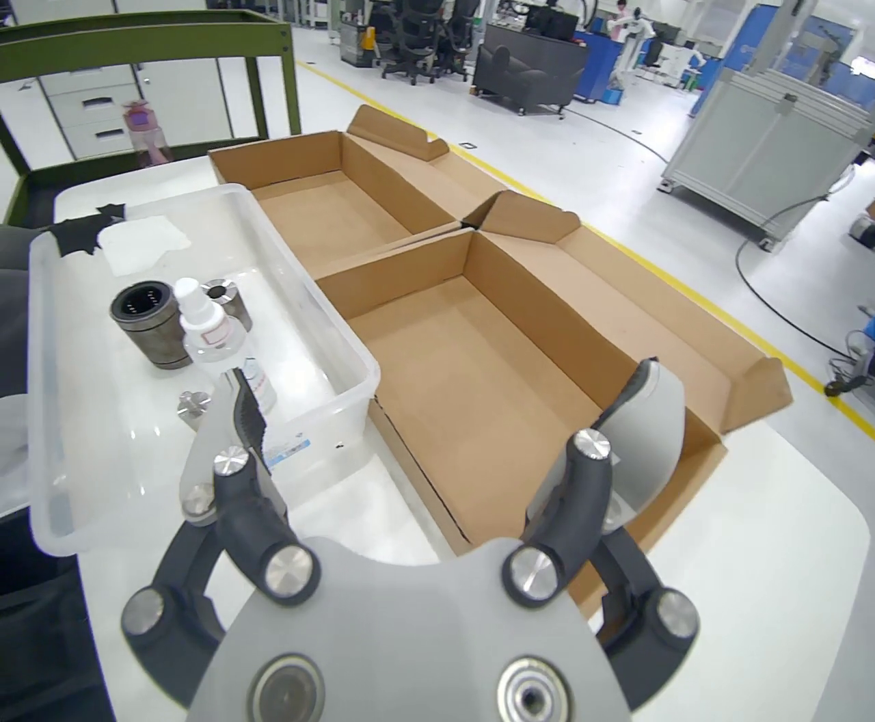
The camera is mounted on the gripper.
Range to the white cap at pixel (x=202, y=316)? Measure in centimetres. Approx. 20.8 centimetres.
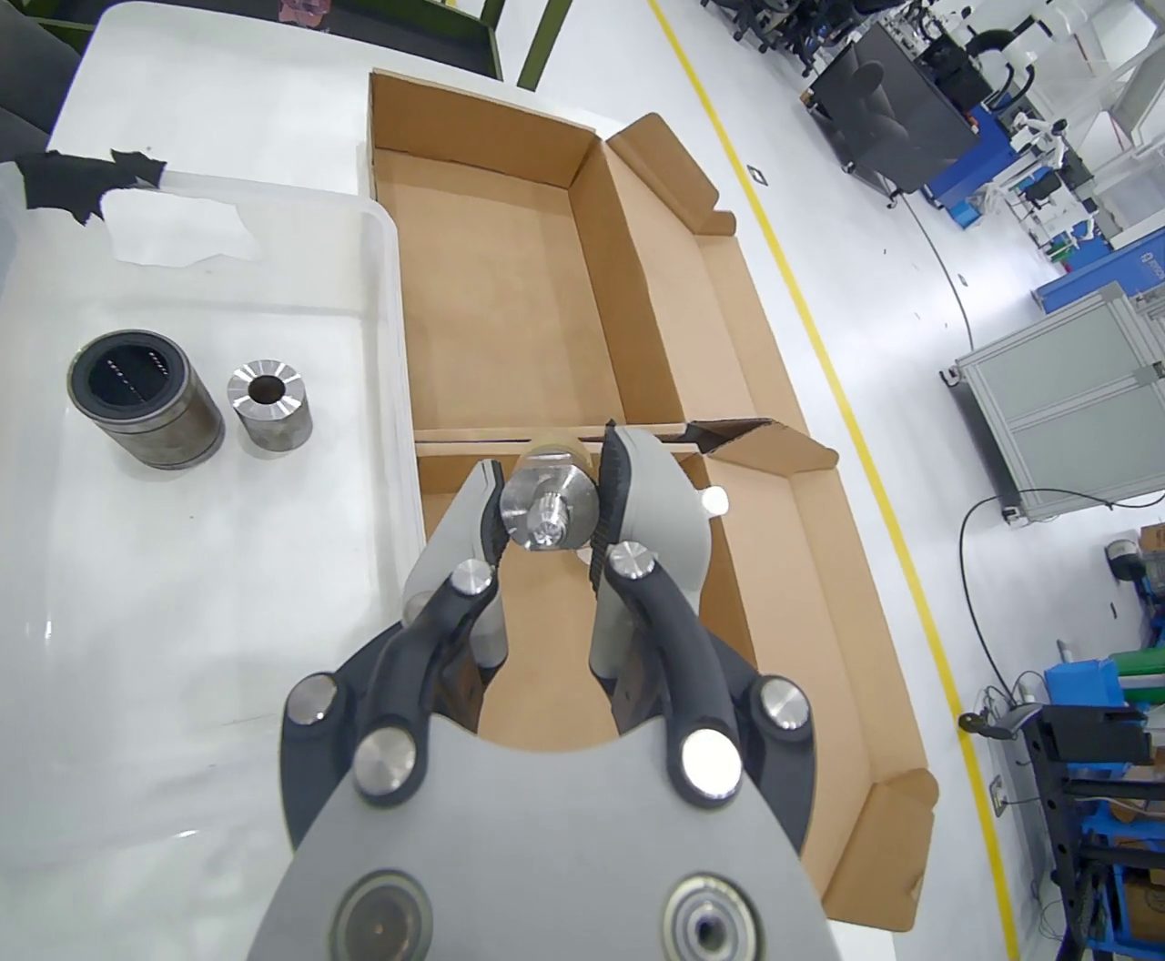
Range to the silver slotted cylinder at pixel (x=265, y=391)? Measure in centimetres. Approx. 25.0 centimetres.
